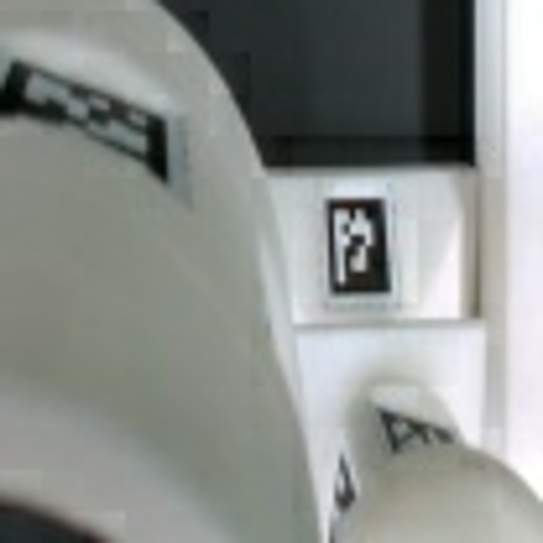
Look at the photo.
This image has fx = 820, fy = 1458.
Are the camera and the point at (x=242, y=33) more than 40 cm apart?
Nope.

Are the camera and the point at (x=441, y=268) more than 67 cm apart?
Nope.

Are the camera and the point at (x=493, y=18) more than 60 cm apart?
Nope.

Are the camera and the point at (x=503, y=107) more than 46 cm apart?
Nope.

